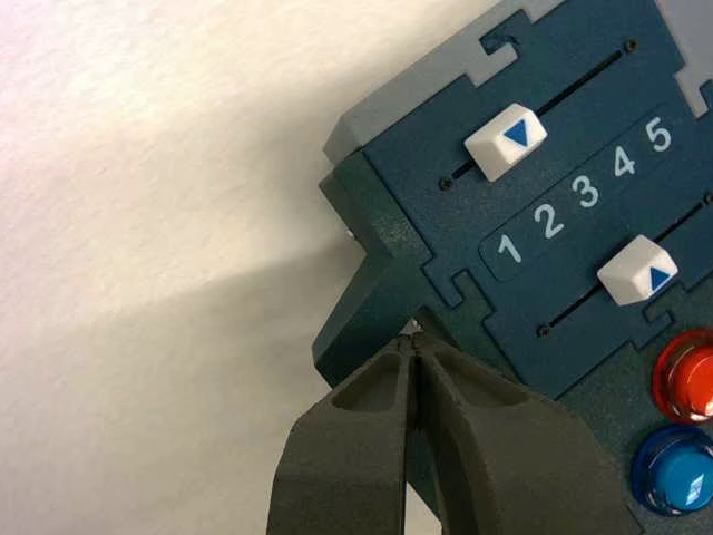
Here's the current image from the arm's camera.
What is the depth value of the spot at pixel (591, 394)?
The spot at pixel (591, 394) sits about 14.9 centimetres away.

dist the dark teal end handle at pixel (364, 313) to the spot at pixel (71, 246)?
I get 14.2 centimetres.

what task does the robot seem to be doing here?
It seems to be working at the edge of a task board with sliders and buttons.

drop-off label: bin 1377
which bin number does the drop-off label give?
The label gives bin 1377.

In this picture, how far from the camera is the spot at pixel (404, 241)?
13.5 centimetres, roughly.

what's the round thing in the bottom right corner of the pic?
a blue push button

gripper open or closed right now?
closed, or nearly so

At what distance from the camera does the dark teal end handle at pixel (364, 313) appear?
13.7 centimetres.

